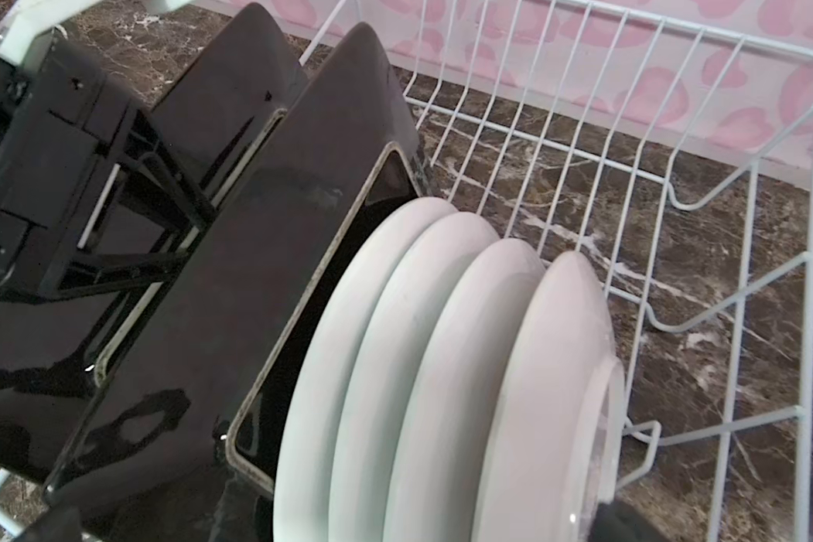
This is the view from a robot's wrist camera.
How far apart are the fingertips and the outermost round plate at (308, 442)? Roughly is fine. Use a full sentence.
The gap between the jaw tips and the outermost round plate at (308, 442) is about 7 cm.
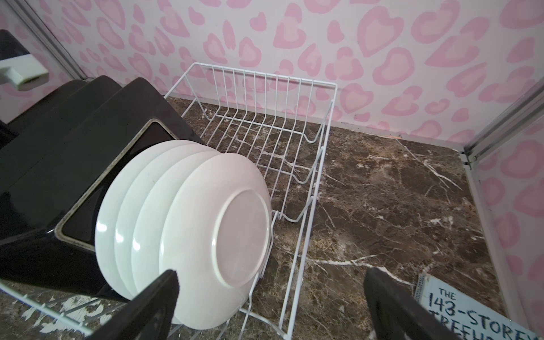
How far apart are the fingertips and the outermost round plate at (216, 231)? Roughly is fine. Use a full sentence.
The gap between the jaw tips and the outermost round plate at (216, 231) is about 12 cm.
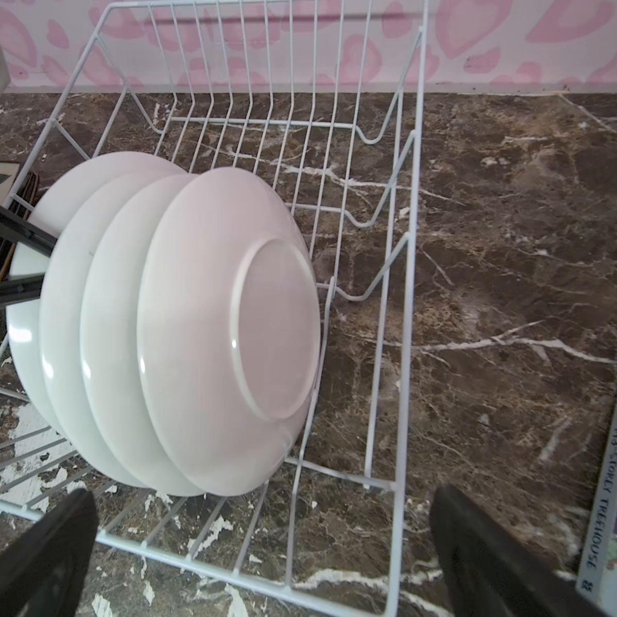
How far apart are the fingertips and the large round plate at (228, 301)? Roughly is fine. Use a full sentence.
The gap between the jaw tips and the large round plate at (228, 301) is about 10 cm.
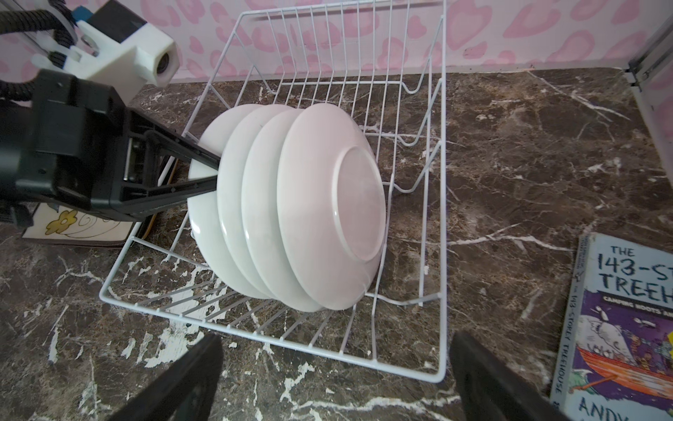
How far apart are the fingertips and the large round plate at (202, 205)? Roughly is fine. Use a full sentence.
The gap between the jaw tips and the large round plate at (202, 205) is about 15 cm.
